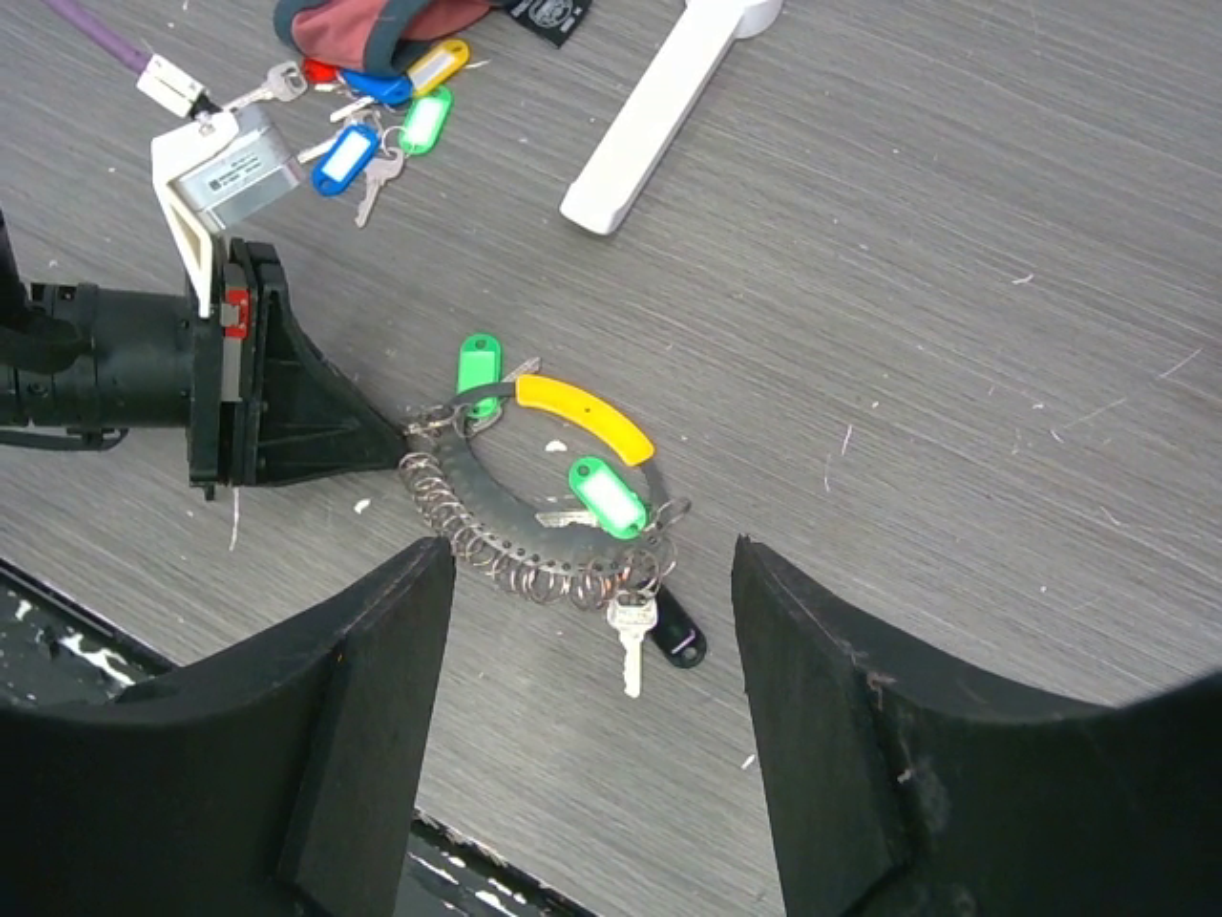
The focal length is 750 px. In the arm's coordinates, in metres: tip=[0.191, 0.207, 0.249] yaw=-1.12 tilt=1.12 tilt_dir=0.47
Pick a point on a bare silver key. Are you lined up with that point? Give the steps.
Bare silver key: at (634, 621)
Spot straight below the gripper: (616, 615)
Gap right in the picture: about 0.009 m
Gap up in the picture: about -0.003 m
Picture right, in the arm's axes = (cos(yaw), sin(yaw)) = (cos(-1.12), sin(-1.12)) = (0.436, -0.900)
Picture up, in the arm's axes = (-sin(yaw), cos(yaw)) = (0.900, 0.436)
Move = gap right * picture right + gap up * picture up = 0.009 * (0.436, -0.900) + (-0.003) * (0.900, 0.436) = (0.001, -0.009) m
Target = tip + move = (0.191, 0.207) + (0.001, -0.009) = (0.192, 0.198) m
Distance to move = sqrt(0.001^2 + (-0.009)^2) = 0.009 m
Lined up (within 0.02 m)? 0.009 < 0.02, so yes
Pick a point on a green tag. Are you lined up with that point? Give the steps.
Green tag: at (430, 109)
Spot straight below the gripper: (616, 615)
Gap right in the picture: about -0.105 m
Gap up in the picture: about 0.290 m
Picture right, in the arm's axes = (cos(yaw), sin(yaw)) = (cos(-1.12), sin(-1.12)) = (0.436, -0.900)
Picture up, in the arm's axes = (-sin(yaw), cos(yaw)) = (0.900, 0.436)
Move = gap right * picture right + gap up * picture up = -0.105 * (0.436, -0.900) + 0.290 * (0.900, 0.436) = (0.215, 0.221) m
Target = tip + move = (0.191, 0.207) + (0.215, 0.221) = (0.406, 0.428) m
Distance to move = sqrt(0.215^2 + 0.221^2) = 0.308 m
Lined up (within 0.02 m)? 0.308 >= 0.02, so no
